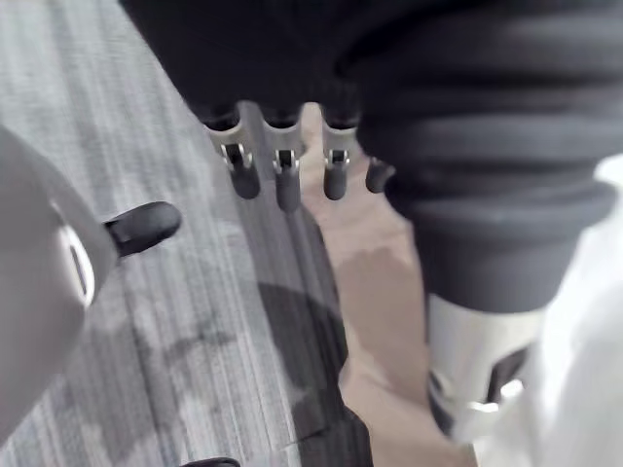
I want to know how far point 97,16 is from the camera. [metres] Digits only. 0.519
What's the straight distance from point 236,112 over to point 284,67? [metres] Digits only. 0.046
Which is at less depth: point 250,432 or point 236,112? point 236,112
